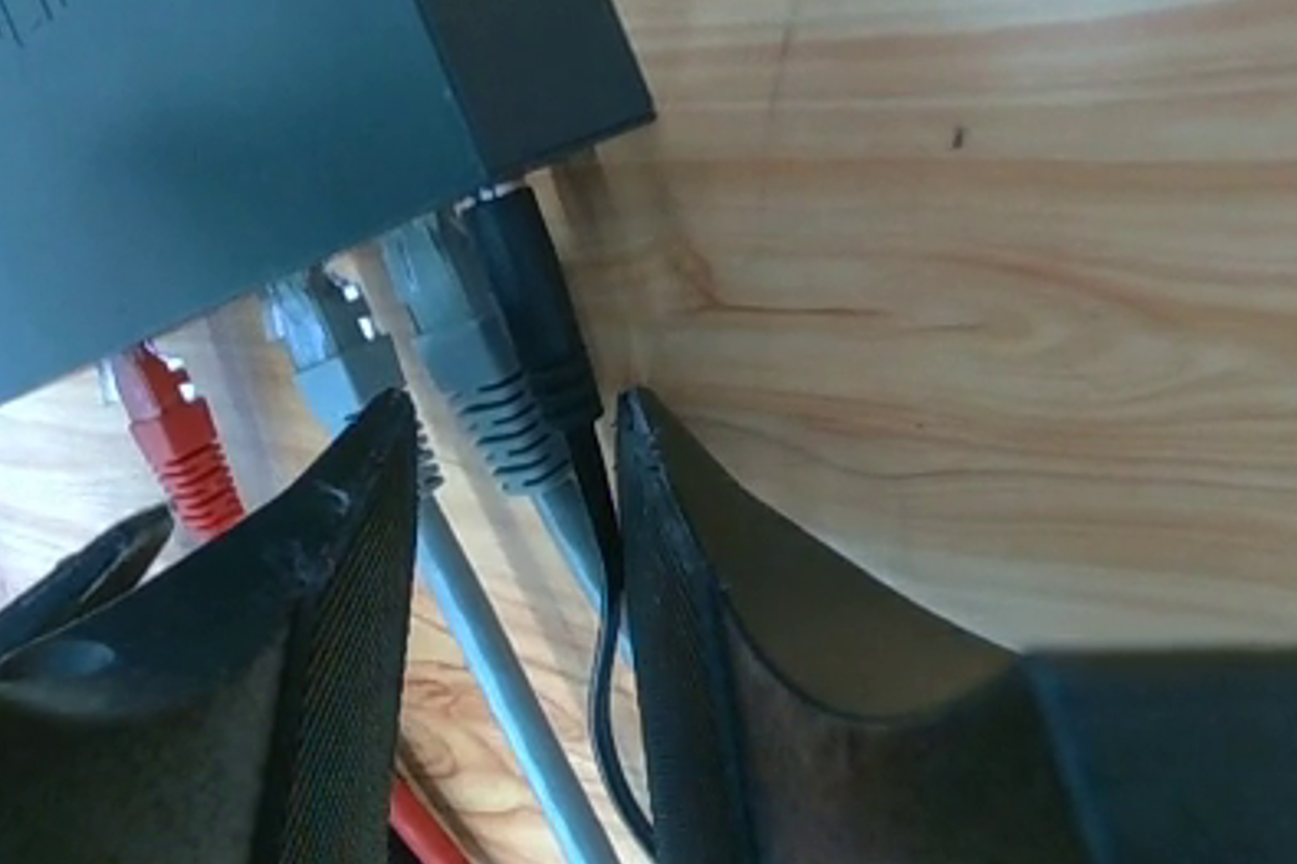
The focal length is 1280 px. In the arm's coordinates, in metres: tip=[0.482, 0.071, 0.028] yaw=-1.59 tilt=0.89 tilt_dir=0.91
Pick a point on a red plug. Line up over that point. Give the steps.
Red plug: pixel (172, 425)
Going straight down, the gripper lands at: (517, 420)
Error right in the picture ≈ -0.079 m
Error up in the picture ≈ -0.032 m
Picture right, in the arm's axes = (cos(yaw), sin(yaw)) = (cos(-1.59), sin(-1.59)) = (-0.019, -1.000)
Picture up, in the arm's axes = (-sin(yaw), cos(yaw)) = (1.000, -0.019)
Move = error right × picture right + error up × picture up = -0.079 × (-0.019, -1.000) + (-0.032) × (1.000, -0.019) = (-0.030, 0.080) m
New position = tip + move = (0.482, 0.071) + (-0.030, 0.080) = (0.452, 0.151) m
Length of the move = √((-0.030)² + 0.080²) = 0.085 m
Lined up before moving (within 0.02 m)? 0.085 ≥ 0.02, so no
